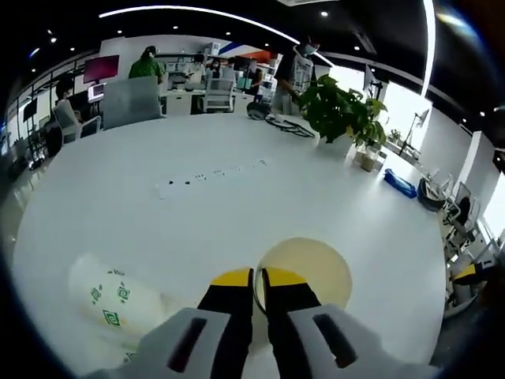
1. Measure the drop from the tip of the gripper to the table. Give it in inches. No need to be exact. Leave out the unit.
3
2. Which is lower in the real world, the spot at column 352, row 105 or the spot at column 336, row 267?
spot at column 336, row 267
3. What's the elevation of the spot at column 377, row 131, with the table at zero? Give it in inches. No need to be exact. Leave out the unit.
6
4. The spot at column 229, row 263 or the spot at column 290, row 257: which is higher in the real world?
spot at column 290, row 257
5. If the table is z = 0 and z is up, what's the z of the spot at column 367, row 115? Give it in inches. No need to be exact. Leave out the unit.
8
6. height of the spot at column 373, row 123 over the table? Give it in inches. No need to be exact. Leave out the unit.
7
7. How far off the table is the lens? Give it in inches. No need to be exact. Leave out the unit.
7
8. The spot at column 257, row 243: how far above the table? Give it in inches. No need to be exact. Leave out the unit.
0
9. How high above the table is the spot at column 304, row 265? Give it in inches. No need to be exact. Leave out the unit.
3
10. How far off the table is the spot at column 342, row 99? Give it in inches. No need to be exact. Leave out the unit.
9
